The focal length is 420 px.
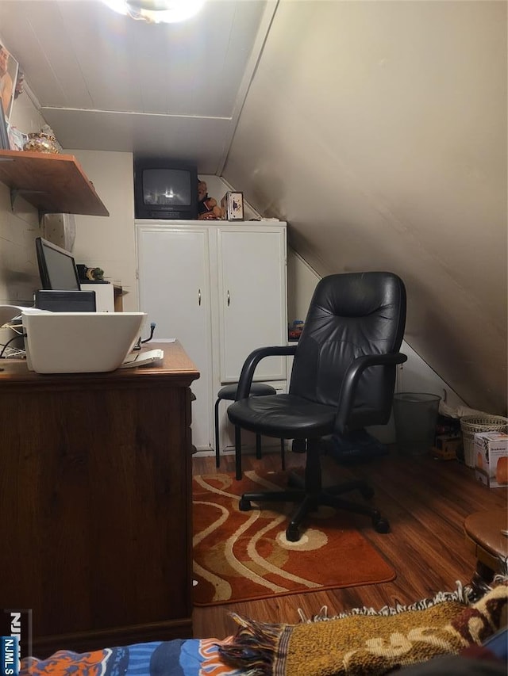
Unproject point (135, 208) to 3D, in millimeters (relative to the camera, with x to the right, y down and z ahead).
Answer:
(-840, -922, 3002)

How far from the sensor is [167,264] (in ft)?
9.32

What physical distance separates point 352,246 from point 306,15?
1.32 meters

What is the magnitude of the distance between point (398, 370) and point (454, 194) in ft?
5.56

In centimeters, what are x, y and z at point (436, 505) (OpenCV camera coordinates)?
(91, 84, 211)

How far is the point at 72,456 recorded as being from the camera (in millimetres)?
1116

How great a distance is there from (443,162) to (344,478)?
1.75 meters

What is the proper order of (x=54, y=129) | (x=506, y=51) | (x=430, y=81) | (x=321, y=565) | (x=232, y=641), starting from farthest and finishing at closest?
(x=54, y=129)
(x=321, y=565)
(x=430, y=81)
(x=506, y=51)
(x=232, y=641)

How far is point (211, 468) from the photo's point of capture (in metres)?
2.68

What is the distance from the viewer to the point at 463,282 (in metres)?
2.00

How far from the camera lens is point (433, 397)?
2.91 meters

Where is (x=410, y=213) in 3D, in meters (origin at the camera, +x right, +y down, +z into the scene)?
(0.70, -0.56, 1.90)

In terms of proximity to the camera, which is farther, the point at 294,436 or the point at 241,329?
the point at 241,329

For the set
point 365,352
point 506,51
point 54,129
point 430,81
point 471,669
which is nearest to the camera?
point 471,669

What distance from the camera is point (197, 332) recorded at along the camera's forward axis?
9.48ft

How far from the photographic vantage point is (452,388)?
3.04 metres

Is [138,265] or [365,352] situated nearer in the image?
[365,352]

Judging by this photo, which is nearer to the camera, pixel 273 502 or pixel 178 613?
pixel 178 613

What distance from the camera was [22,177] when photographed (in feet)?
5.43

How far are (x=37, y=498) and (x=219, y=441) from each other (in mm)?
1860

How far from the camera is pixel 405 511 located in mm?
2043

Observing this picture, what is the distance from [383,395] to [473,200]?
0.87 metres

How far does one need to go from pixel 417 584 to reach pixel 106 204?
2798 mm
